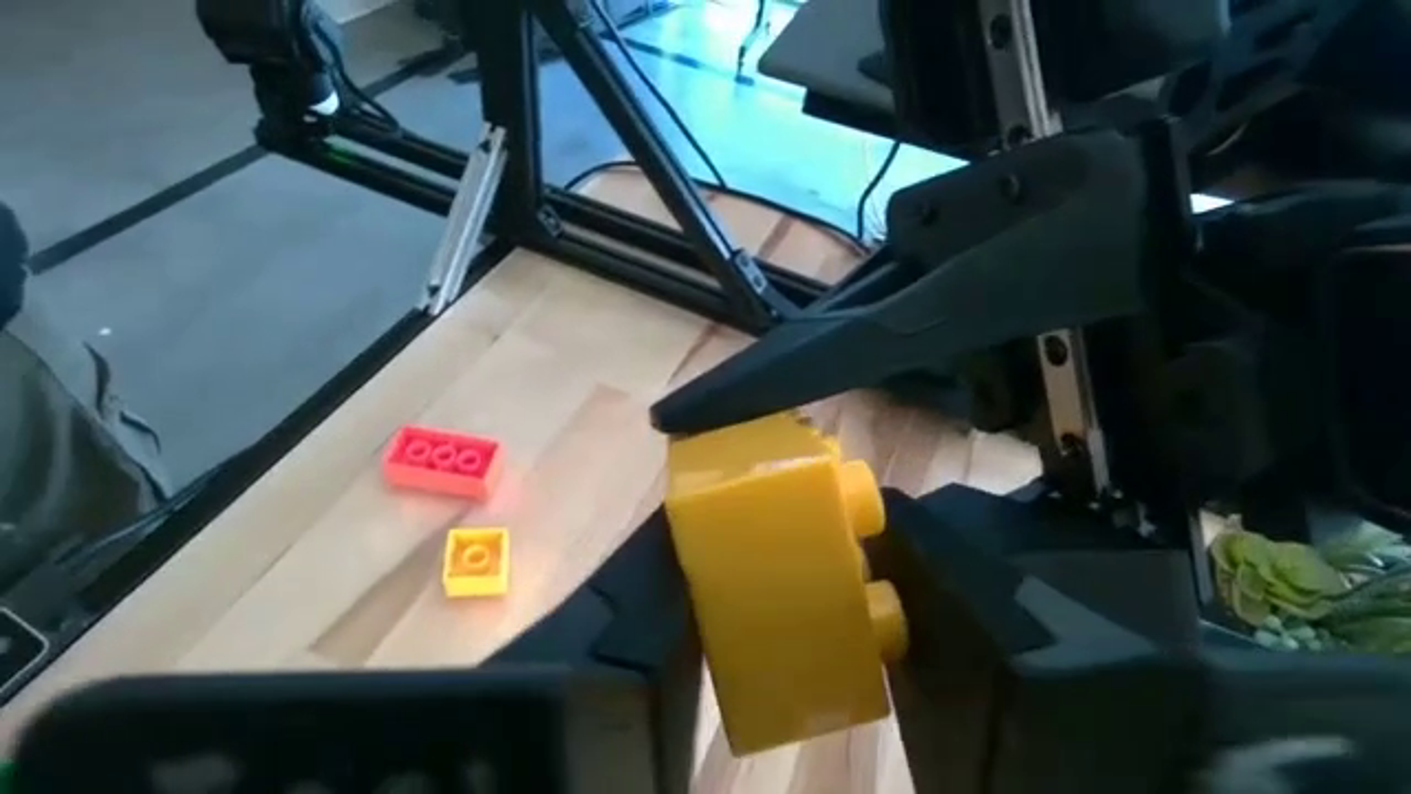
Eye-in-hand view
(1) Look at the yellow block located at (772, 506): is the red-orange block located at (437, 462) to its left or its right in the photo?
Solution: left
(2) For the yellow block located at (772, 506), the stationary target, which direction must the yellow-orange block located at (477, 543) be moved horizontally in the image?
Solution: right
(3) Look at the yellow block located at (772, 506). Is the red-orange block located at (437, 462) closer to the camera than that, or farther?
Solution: farther
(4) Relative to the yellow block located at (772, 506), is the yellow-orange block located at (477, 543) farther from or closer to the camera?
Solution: farther
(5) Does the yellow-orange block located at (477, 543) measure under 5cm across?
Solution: yes
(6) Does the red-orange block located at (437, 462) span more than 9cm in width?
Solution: no
